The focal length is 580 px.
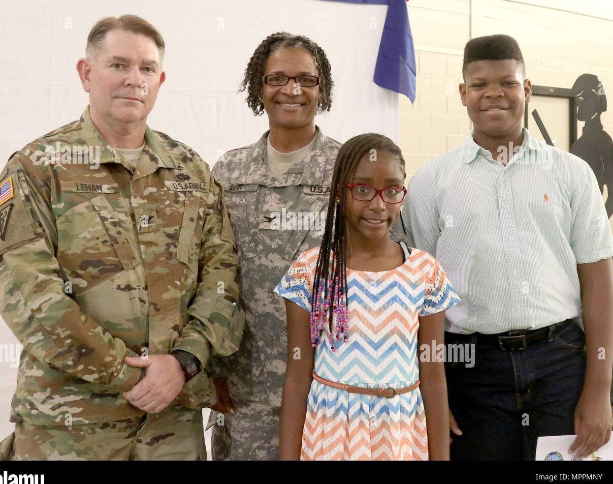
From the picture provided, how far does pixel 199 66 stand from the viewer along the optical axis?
2.68 m

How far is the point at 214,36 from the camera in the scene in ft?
8.77

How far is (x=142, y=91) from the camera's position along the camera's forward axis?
1568 mm

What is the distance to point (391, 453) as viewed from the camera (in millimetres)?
1321

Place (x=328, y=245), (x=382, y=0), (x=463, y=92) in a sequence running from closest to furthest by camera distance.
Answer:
(x=328, y=245) < (x=463, y=92) < (x=382, y=0)

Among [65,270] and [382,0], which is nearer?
[65,270]

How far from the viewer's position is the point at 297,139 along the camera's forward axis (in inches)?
72.3

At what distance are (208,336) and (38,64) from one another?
153 centimetres

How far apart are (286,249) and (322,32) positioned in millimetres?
1556

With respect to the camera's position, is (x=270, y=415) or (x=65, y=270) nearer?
(x=65, y=270)

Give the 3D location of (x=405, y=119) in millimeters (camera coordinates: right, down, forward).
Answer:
(813, -1012, 4790)

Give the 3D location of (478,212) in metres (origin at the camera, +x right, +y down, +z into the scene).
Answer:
(0.48, -0.08, 1.63)

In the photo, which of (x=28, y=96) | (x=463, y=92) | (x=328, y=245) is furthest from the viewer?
(x=28, y=96)

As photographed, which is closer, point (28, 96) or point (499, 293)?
point (499, 293)

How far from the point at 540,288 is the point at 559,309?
0.09 meters

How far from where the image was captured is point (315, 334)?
1.37m

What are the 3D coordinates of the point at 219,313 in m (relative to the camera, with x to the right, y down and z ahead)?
(-0.24, 0.20, 1.60)

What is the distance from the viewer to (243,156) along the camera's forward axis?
1901 mm

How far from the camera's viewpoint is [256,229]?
179 centimetres

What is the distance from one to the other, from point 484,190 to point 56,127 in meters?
1.78

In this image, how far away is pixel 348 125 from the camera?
2.97 metres

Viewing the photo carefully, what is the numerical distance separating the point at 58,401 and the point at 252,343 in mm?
583
